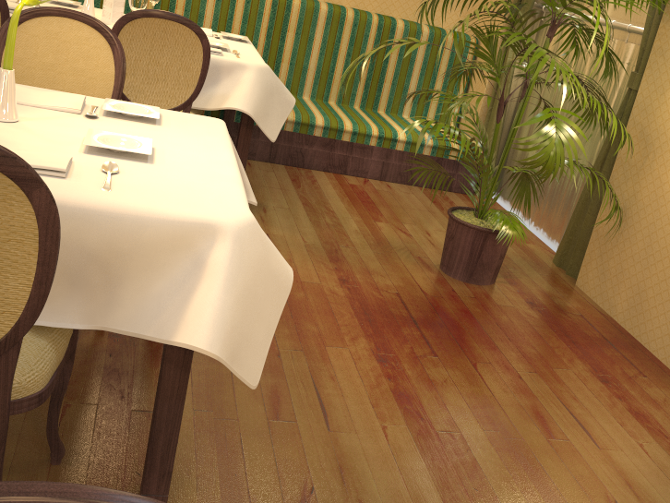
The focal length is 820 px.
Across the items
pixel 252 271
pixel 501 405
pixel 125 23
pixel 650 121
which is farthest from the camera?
pixel 650 121

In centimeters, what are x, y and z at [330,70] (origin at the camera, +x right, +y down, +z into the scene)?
(-3, -129, 581)

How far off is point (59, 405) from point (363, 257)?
2.16 metres

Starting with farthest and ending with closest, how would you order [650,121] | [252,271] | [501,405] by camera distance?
1. [650,121]
2. [501,405]
3. [252,271]

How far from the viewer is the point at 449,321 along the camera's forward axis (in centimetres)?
346

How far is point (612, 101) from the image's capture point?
177 inches

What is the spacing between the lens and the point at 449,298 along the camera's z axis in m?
3.72

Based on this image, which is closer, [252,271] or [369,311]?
[252,271]

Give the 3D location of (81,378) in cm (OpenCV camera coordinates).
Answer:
(-75, 38, 247)

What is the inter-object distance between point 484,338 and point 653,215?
1057mm

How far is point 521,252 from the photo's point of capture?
464 cm

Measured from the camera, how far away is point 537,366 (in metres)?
3.22

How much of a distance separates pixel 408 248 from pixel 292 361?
1.57 meters

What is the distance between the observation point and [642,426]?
2.92 meters

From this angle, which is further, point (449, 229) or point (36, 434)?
point (449, 229)

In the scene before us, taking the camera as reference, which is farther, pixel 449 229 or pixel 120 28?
pixel 449 229

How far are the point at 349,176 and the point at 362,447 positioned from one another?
10.5 ft

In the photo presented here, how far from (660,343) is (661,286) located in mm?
255

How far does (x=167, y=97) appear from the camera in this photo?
3.73 m

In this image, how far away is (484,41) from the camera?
148 inches

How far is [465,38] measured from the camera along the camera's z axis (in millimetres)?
5922

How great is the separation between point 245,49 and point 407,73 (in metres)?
1.77

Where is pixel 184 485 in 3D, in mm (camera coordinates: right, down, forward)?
(-380, 590, 2105)
